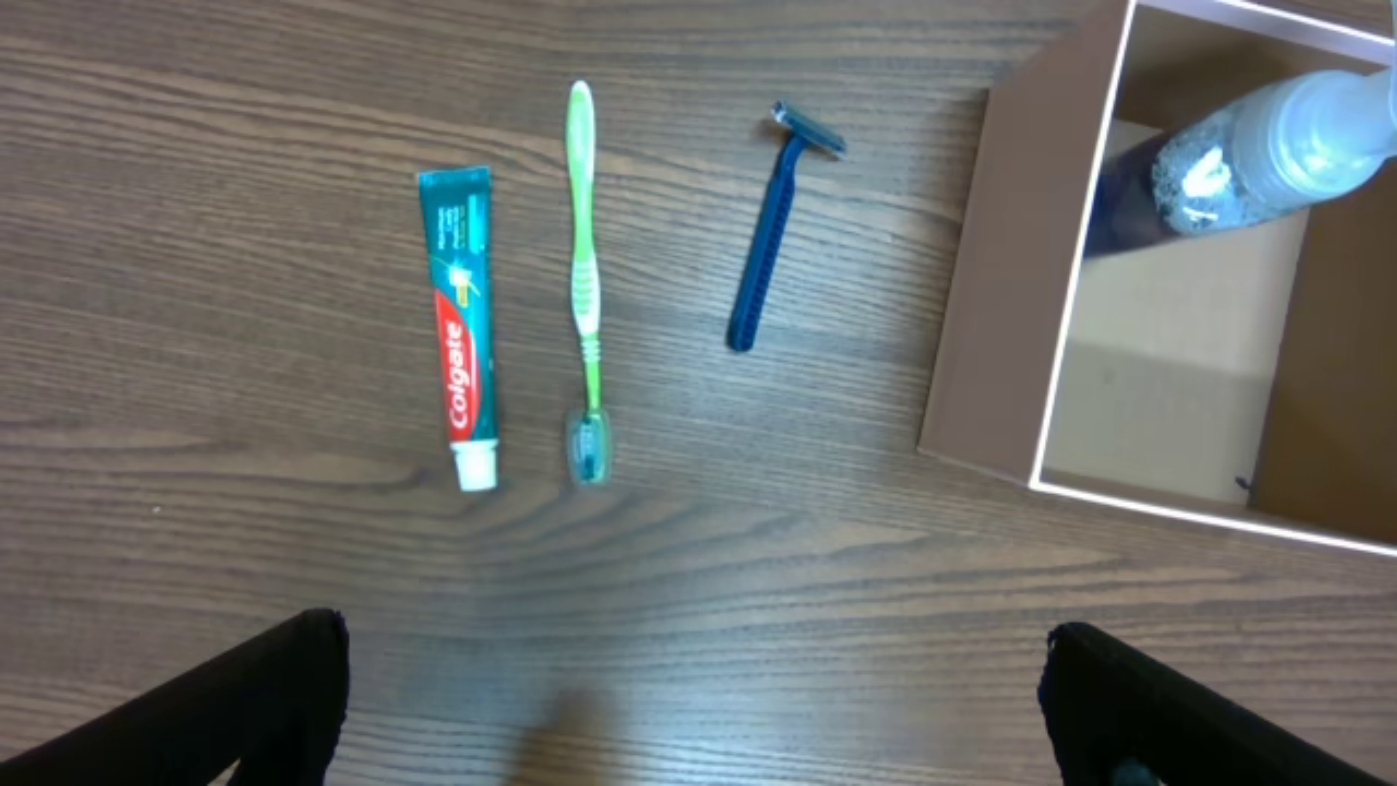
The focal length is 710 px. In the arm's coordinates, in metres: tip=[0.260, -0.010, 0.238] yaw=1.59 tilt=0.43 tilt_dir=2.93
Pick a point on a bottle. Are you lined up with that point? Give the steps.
Bottle: pixel (1293, 145)
Where the gripper would land: (645, 446)
Offset right in the image ≈ 0.207 m
Offset up in the image ≈ 0.111 m
Image right, in the arm's axes = (cos(yaw), sin(yaw)) = (cos(1.59), sin(1.59)) = (-0.019, 1.000)
Image up, in the arm's axes = (-sin(yaw), cos(yaw)) = (-1.000, -0.019)
Move = offset right × image right + offset up × image up = 0.207 × (-0.019, 1.000) + 0.111 × (-1.000, -0.019) = (-0.115, 0.205) m
Goal = tip + move = (0.260, -0.010) + (-0.115, 0.205) = (0.145, 0.195) m
Length of the move = √((-0.115)² + 0.205²) = 0.235 m
Lined up (within 0.02 m)? 0.235 ≥ 0.02, so no
